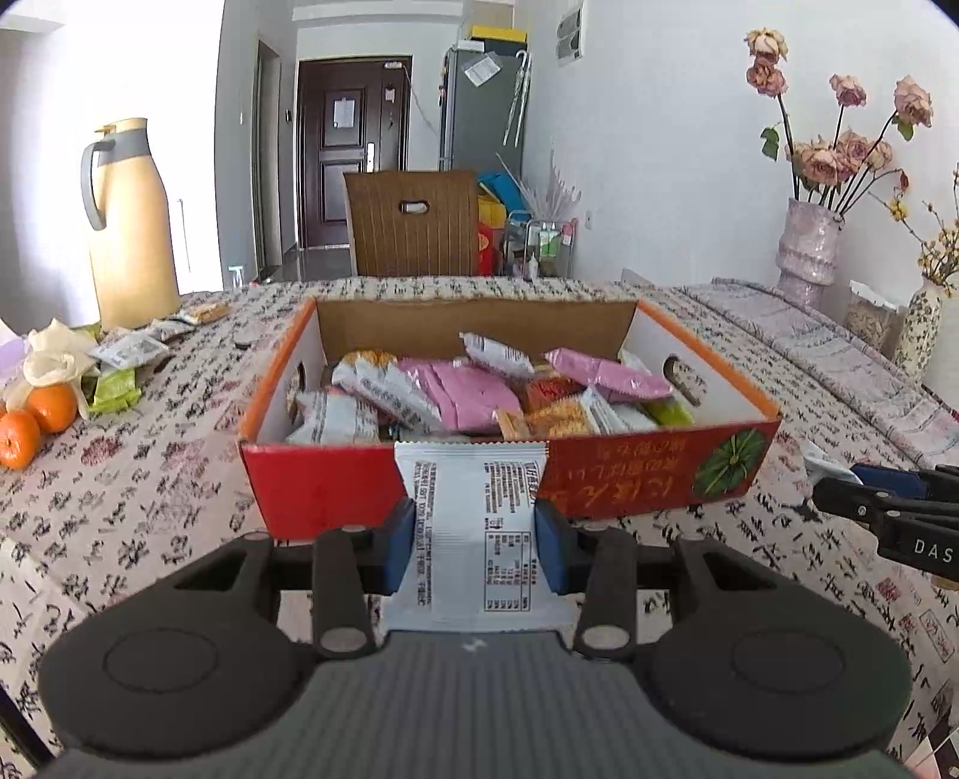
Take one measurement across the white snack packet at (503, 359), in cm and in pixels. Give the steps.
Physical span: about 5.6 cm
Edge pixels: (463, 344), (535, 372)
Span in pixels = sqrt((535 - 463)^2 + (372 - 344)^2) = 77 px
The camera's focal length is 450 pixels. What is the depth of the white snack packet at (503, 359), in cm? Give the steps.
Distance = focal length * physical span / span in pixels = 450 * 5.6 / 77 = 32.7 cm
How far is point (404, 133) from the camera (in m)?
4.018
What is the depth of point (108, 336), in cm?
42.1
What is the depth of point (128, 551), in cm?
20.1
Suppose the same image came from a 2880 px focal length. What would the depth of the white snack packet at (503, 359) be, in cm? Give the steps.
Distance = focal length * physical span / span in pixels = 2880 * 5.6 / 77 = 209.5 cm
